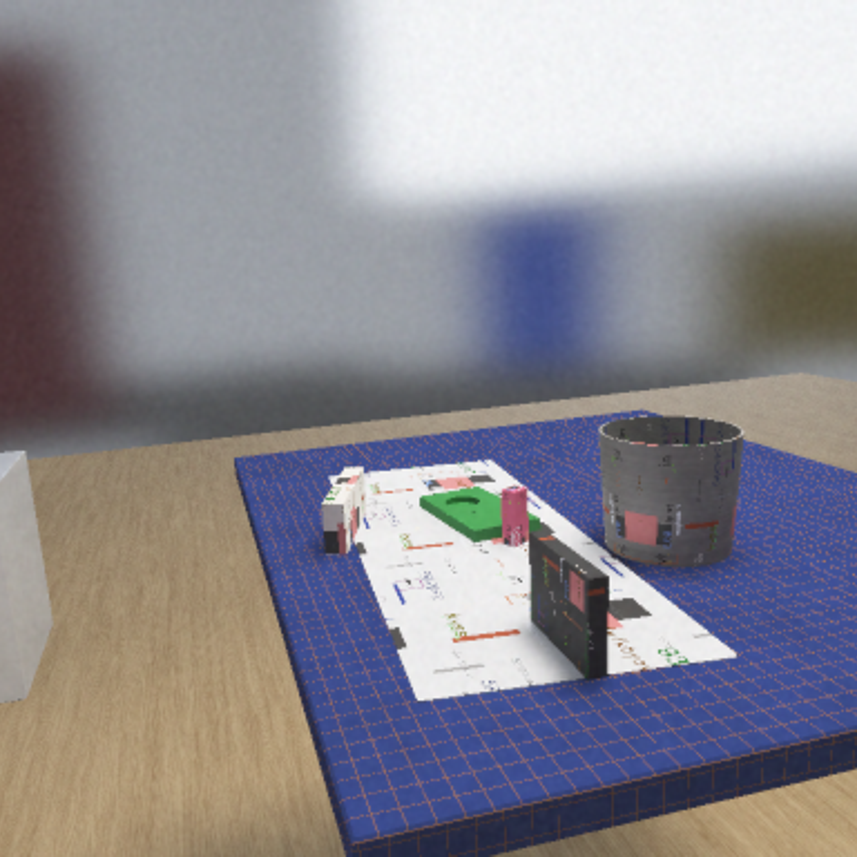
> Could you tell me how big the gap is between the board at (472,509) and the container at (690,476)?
6.3 cm
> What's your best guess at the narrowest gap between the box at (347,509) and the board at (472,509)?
6.1 cm
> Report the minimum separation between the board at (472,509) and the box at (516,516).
0.9 cm
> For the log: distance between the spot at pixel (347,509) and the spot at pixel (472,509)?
14.3 cm
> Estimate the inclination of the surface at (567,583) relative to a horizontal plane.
90°
